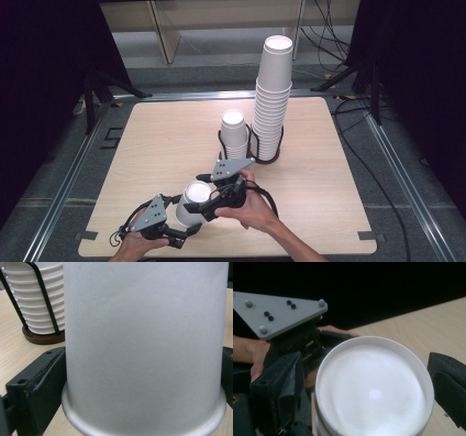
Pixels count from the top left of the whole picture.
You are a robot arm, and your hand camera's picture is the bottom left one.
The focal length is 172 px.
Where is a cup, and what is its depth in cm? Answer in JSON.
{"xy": [141, 334], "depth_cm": 5.4}
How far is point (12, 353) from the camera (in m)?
0.260
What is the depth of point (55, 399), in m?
0.077
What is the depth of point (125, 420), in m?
0.063
